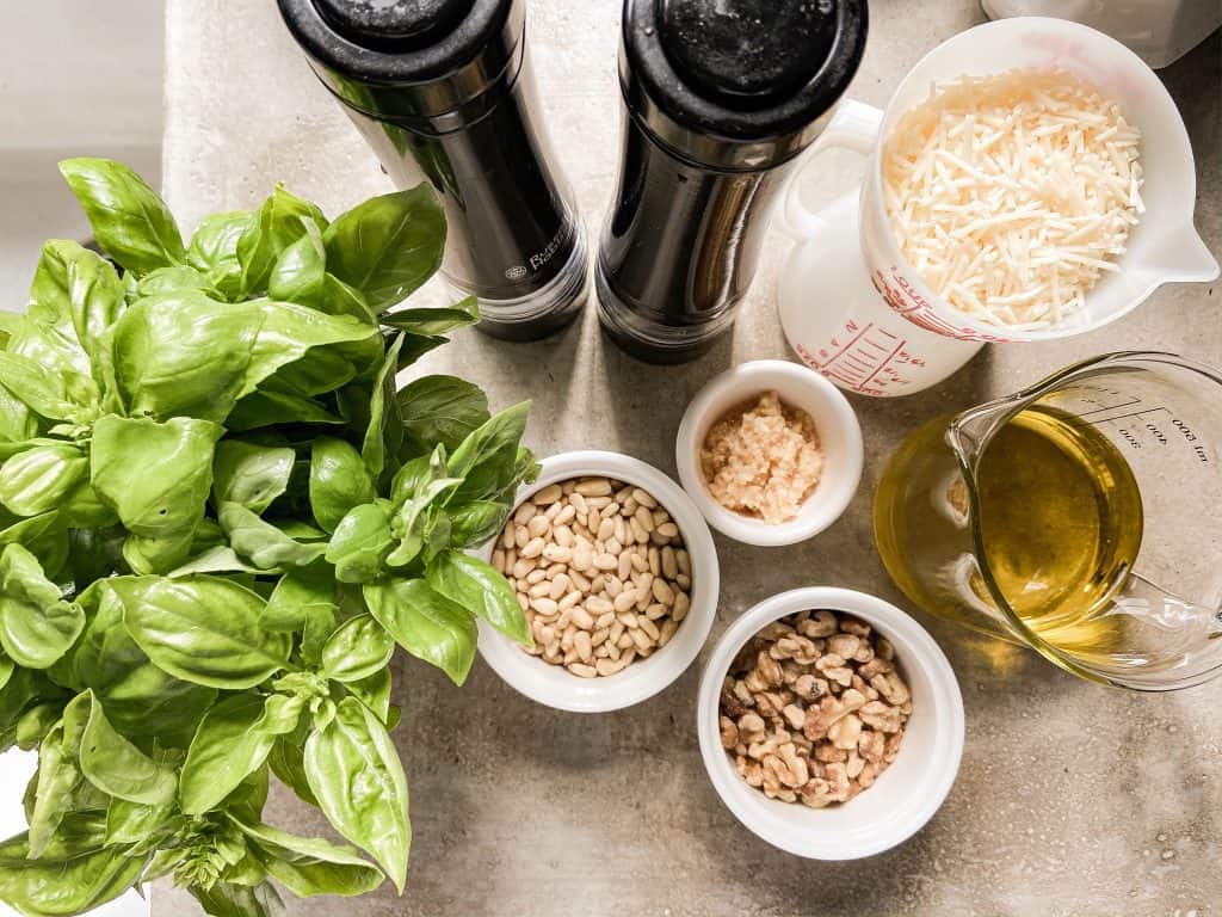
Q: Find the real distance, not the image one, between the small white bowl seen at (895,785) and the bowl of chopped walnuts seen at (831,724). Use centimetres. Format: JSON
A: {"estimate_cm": 2.9}
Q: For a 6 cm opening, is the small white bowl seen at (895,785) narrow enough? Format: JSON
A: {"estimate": false}
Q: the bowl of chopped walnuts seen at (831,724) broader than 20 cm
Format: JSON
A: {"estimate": false}
